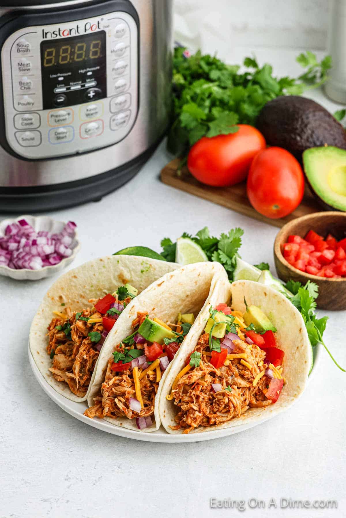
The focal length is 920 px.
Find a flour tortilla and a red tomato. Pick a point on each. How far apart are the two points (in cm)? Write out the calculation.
Flour tortilla: pixel (165, 308), depth ≈ 78.9 cm
Red tomato: pixel (225, 156), depth ≈ 100.9 cm
Difference in the image plane ≈ 16.7 cm
Depth difference = 100.9 - 78.9 = 22.0 cm
Straight-line distance = sqrt(difference in the image plane^2 + depth difference^2) = sqrt(16.7^2 + 22.0^2) = 27.6 cm
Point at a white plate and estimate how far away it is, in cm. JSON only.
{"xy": [131, 433], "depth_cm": 71.7}
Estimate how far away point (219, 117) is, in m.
1.025
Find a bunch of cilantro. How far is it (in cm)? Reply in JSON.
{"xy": [228, 94], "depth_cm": 107.6}
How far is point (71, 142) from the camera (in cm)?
92.4
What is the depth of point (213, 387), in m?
0.734
